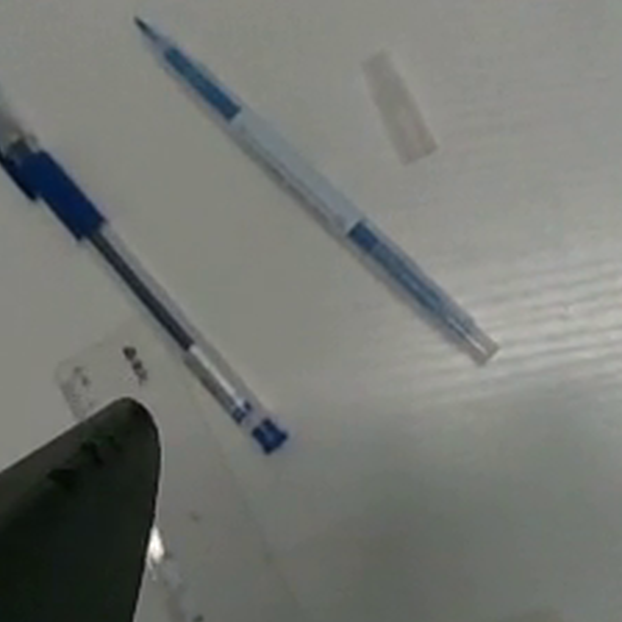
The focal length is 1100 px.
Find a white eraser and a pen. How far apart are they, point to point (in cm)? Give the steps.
White eraser: at (404, 120), depth ≈ 32.0 cm
Pen: at (248, 129), depth ≈ 31.8 cm
Gap in the image plane ≈ 4.5 cm
Depth gap = 32.0 − 31.8 = 0.2 cm
Straight-line distance = √(gap in the image plane² + depth gap²) = √(4.5² + 0.2²) = 4.5 cm
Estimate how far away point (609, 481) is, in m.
0.302
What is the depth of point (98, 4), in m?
0.332
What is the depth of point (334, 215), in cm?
31.6
